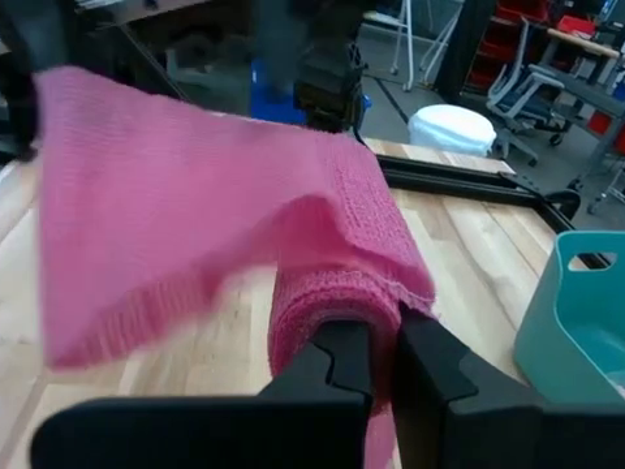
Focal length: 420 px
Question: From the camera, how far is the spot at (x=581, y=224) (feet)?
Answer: Seen from the camera, the spot at (x=581, y=224) lies at a depth of 8.5 feet.

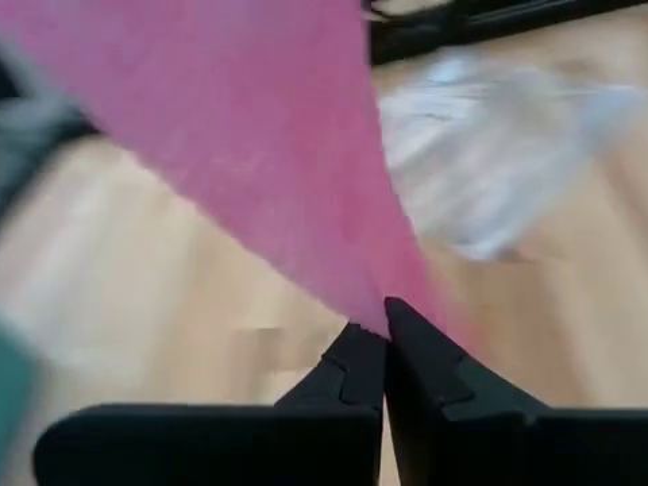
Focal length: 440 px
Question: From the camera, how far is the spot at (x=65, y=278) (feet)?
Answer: Seen from the camera, the spot at (x=65, y=278) lies at a depth of 1.3 feet.

